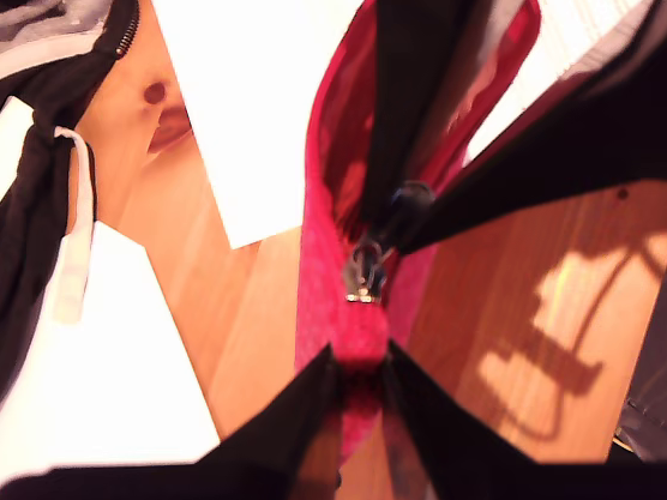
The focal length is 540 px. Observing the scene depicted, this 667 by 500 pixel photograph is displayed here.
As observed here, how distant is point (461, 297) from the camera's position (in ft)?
1.042

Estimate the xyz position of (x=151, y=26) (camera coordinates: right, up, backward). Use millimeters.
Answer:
(-120, 148, -361)

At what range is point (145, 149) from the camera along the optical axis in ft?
1.164

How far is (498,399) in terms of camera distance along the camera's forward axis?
0.310 m

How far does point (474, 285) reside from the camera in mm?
317

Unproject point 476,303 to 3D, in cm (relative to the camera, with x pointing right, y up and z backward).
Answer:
(8.4, -3.1, -31.6)

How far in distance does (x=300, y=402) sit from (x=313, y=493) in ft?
0.050

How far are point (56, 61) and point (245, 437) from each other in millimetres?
353

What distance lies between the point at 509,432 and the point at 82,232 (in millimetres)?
288

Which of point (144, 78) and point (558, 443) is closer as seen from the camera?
point (558, 443)

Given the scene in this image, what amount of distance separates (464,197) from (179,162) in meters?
0.281

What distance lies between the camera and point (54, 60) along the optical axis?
359 mm

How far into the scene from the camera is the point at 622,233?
1.006 feet

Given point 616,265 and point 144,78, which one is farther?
point 144,78

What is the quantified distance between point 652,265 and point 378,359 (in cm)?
25.0

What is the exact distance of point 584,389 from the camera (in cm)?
30.3

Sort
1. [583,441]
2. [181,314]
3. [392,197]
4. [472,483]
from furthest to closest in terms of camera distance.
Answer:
[181,314], [583,441], [392,197], [472,483]

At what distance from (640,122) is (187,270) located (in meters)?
0.308

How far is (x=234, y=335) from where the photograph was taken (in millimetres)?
336

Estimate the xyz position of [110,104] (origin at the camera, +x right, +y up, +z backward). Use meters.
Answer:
(-0.147, 0.096, -0.361)

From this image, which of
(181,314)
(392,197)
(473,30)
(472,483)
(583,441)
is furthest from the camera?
(181,314)

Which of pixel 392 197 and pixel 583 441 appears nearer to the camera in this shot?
pixel 392 197

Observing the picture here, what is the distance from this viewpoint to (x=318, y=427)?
95 millimetres
